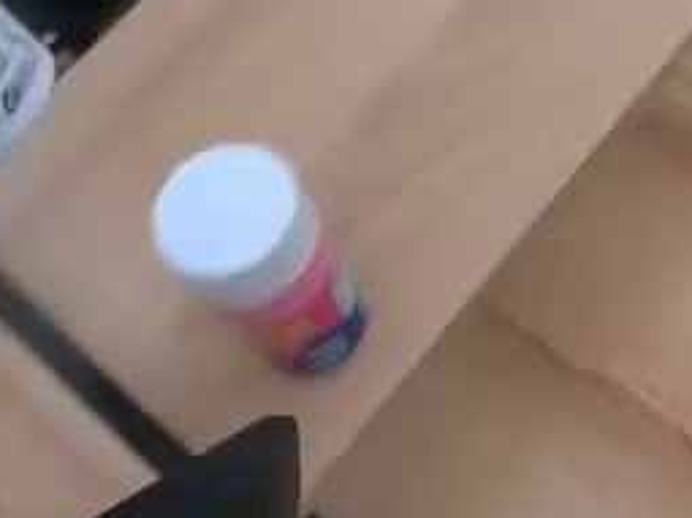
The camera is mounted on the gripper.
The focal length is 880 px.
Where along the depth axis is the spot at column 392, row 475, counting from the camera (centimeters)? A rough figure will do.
Estimated at 41 centimeters.
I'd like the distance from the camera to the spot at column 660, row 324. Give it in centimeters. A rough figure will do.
41 centimeters from the camera.
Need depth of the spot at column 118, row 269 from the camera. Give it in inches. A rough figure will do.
Somewhere near 13 inches.
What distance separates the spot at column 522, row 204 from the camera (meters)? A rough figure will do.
That's 0.29 meters.
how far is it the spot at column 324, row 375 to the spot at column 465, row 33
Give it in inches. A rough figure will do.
The distance is about 5 inches.
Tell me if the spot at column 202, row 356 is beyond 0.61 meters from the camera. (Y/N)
N.
